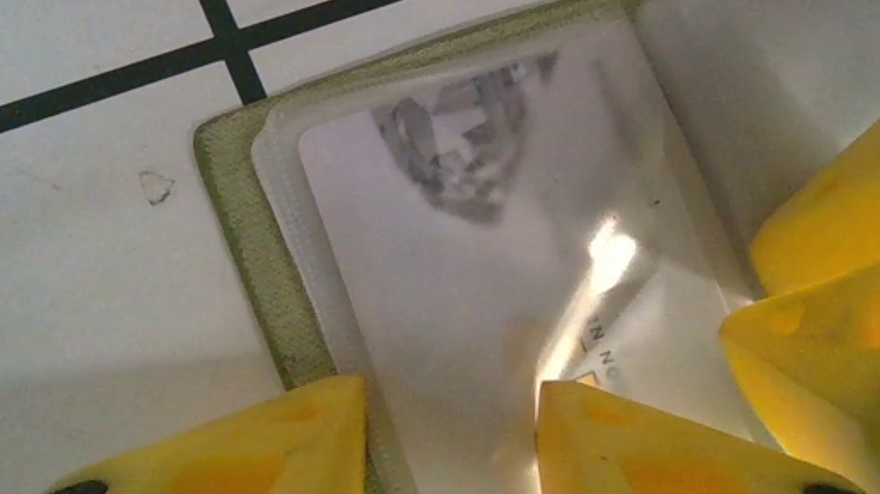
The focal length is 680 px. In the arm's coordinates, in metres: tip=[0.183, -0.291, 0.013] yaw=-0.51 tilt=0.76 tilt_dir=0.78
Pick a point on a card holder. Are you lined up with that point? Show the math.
Card holder: pixel (233, 183)
Spot straight below the gripper: (444, 411)
Gap right in the image ≈ -0.032 m
Gap up in the image ≈ 0.033 m
Image right, in the arm's axes = (cos(yaw), sin(yaw)) = (cos(-0.51), sin(-0.51)) = (0.873, -0.488)
Image up, in the arm's axes = (-sin(yaw), cos(yaw)) = (0.488, 0.873)
Move = gap right * image right + gap up * image up = -0.032 * (0.873, -0.488) + 0.033 * (0.488, 0.873) = (-0.012, 0.044) m
Target = tip + move = (0.183, -0.291) + (-0.012, 0.044) = (0.171, -0.247) m
Length of the move = sqrt((-0.012)^2 + 0.044^2) = 0.046 m
Lined up (within 0.02 m)? 0.046 >= 0.02, so no
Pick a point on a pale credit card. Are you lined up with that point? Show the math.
Pale credit card: pixel (463, 267)
Spot straight below the gripper: (444, 411)
Gap right in the image ≈ 0.003 m
Gap up in the image ≈ 0.021 m
Image right, in the arm's axes = (cos(yaw), sin(yaw)) = (cos(-0.51), sin(-0.51)) = (0.873, -0.488)
Image up, in the arm's axes = (-sin(yaw), cos(yaw)) = (0.488, 0.873)
Move = gap right * image right + gap up * image up = 0.003 * (0.873, -0.488) + 0.021 * (0.488, 0.873) = (0.013, 0.017) m
Target = tip + move = (0.183, -0.291) + (0.013, 0.017) = (0.196, -0.274) m
Length of the move = sqrt(0.013^2 + 0.017^2) = 0.021 m
Lined up (within 0.02 m)? 0.021 >= 0.02, so no
